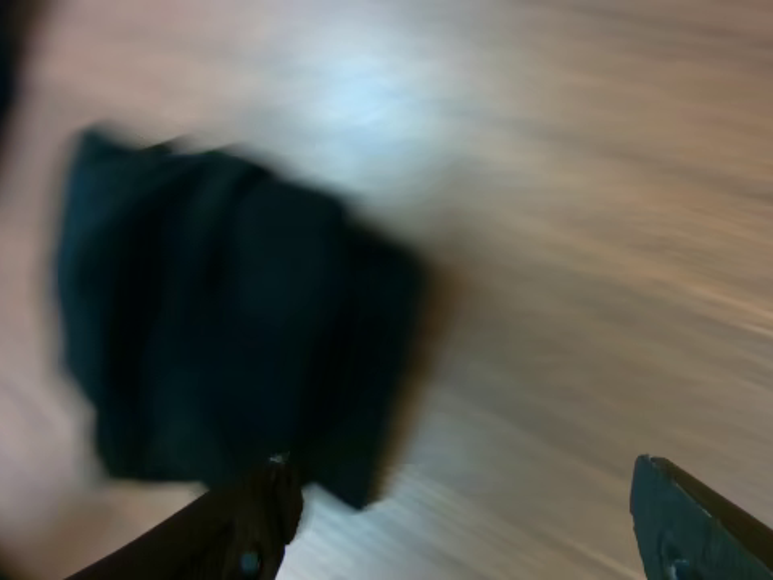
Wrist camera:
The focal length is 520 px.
Query: In gripper-forward terms, how far away is the black garment at (239, 298) from the tips? No need to be exact. Don't use digits.
Result: One hundred forty-six millimetres.
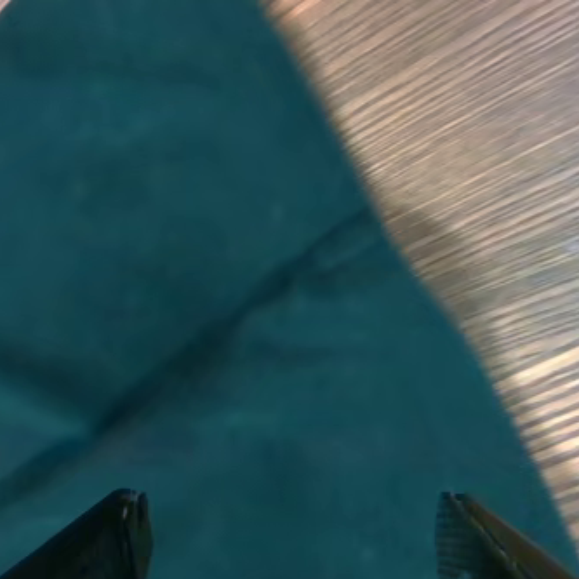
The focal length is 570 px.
Query: In gripper-forward terms, how far away is the black cloth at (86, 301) from the tips? No need to be exact. Don't use digits.
Result: One hundred six millimetres.
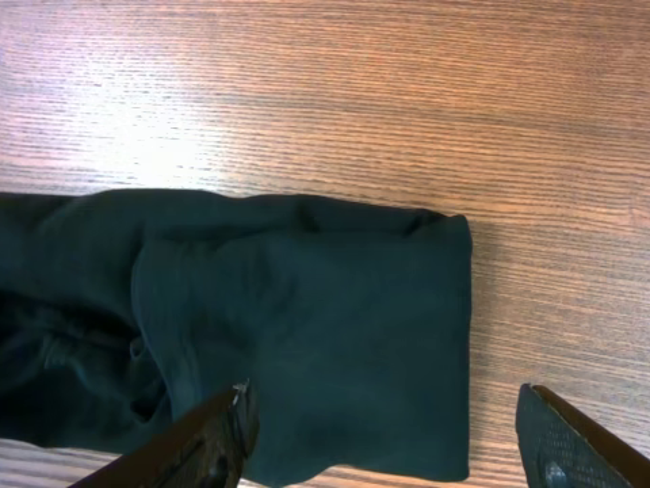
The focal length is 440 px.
Query: In gripper-forward terms, how far away is the black garment at (148, 296) from the tips? No need to be exact. Don't use digits.
Result: One hundred fifteen millimetres.
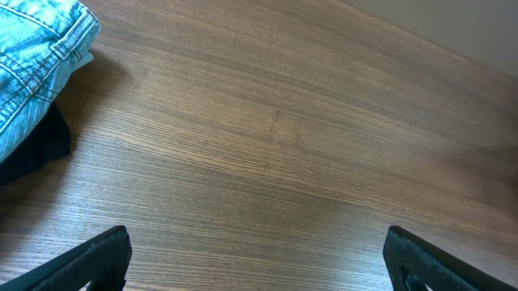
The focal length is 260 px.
Query: In gripper-forward terms, how far away is the black garment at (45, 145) from the tips? No need to be exact. Don't use digits.
Result: One hundred thirty millimetres.
